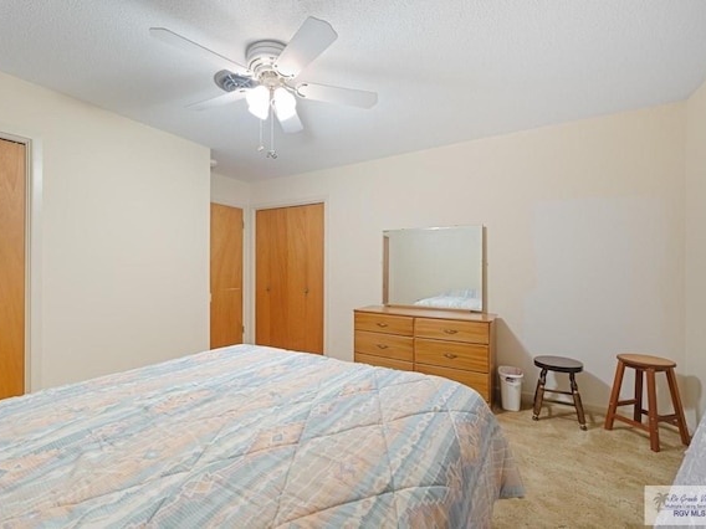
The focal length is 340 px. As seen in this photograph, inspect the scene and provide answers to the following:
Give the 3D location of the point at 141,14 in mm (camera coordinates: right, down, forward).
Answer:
(-964, -1135, 1497)

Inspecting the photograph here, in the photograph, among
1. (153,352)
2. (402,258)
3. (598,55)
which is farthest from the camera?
(402,258)

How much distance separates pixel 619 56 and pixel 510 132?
1.09m

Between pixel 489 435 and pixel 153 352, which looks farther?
pixel 153 352

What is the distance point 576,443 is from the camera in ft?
7.37

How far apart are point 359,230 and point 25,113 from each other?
2.79m

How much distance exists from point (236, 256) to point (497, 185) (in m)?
3.16

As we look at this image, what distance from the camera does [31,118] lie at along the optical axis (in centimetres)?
207

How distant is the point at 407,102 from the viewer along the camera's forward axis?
93.6 inches

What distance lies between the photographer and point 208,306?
10.7ft

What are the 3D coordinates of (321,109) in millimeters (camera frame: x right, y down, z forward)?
(-238, -1130, 2471)

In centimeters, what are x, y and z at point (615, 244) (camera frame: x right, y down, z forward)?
(197, -15, 264)

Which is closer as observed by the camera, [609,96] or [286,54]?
[286,54]

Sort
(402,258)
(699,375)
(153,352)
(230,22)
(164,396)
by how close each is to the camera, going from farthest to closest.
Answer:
1. (402,258)
2. (153,352)
3. (699,375)
4. (230,22)
5. (164,396)

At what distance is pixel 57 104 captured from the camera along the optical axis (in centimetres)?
218

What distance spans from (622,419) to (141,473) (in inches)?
112

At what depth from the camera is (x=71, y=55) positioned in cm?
177

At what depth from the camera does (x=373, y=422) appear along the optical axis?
1.08 meters

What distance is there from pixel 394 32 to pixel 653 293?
2.53 m

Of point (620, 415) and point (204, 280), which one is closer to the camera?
point (620, 415)

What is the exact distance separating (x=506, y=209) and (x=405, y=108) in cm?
128

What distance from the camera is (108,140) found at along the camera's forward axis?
2476mm

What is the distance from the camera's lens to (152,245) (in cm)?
279
